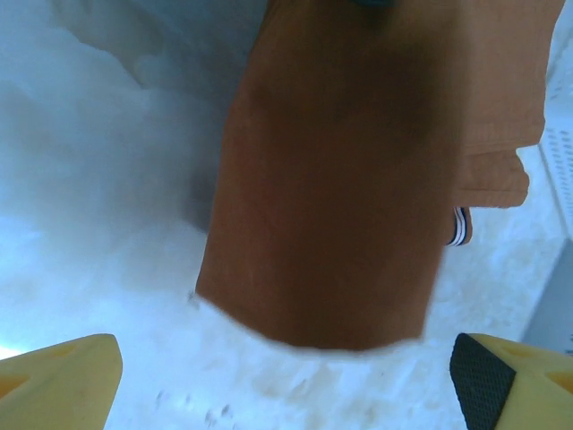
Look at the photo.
What's the distance from my viewpoint to point (x=84, y=30)?
[A] 246 millimeters
[B] 449 millimeters
[C] 134 millimeters
[D] 821 millimeters
=> [C]
Let me know whether point (x=87, y=110) is farther from the camera than 62 millimeters.
[A] No
[B] Yes
=> [B]
What's the camera depth reading for point (x=190, y=280)?
[A] 367 millimeters
[B] 181 millimeters
[C] 89 millimeters
=> [B]
Camera-wise, point (x=320, y=383) or point (x=472, y=304), which is closer?
[A] point (x=472, y=304)
[B] point (x=320, y=383)
=> [B]
Which is nearer to the camera, would you say: point (x=477, y=211) or point (x=354, y=246)?
[A] point (x=354, y=246)
[B] point (x=477, y=211)
=> [A]
Distance between point (x=87, y=110) and point (x=84, y=30) please
[A] 49 millimeters
[B] 30 millimeters
[C] 19 millimeters
=> [B]
Measure point (x=354, y=246) to point (x=190, y=280), straight line.
[A] 108 millimeters
[B] 54 millimeters
=> [A]
Distance between point (x=472, y=304) and point (x=477, y=211) please
[A] 223 millimeters
[B] 106 millimeters
=> [B]
